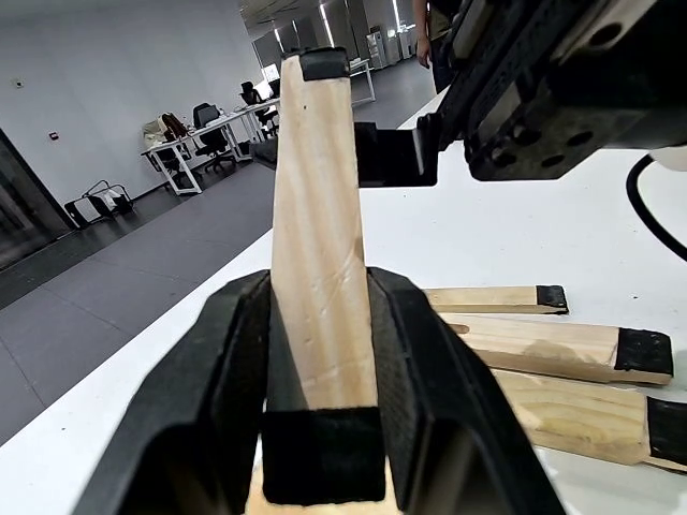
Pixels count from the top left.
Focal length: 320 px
Q: Need depth of point (580, 329) from the camera.
(A) 5.5 inches (B) 9.5 inches
A: B
Q: Need depth of point (348, 171) from the camera.
(A) 8.5 inches (B) 4.2 inches
A: B
Q: Need depth of point (353, 351) from the camera.
(A) 8.2 inches (B) 5.3 inches (C) 3.4 inches
A: C
Q: Need depth of point (347, 239) from the camera.
(A) 5.7 inches (B) 3.9 inches (C) 1.8 inches (D) 2.6 inches
A: B
Q: Need depth of point (449, 137) from the camera.
(A) 1.5 inches (B) 0.8 inches (C) 2.9 inches (D) 5.5 inches
A: D
